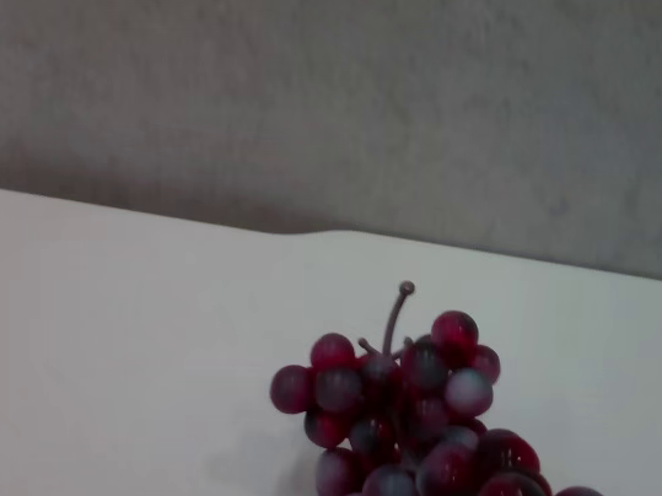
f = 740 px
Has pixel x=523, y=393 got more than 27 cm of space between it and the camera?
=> yes
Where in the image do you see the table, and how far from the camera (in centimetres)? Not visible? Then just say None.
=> x=97, y=334, 39 cm
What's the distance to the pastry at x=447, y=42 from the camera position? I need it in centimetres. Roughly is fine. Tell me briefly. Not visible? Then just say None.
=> None
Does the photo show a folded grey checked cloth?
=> no
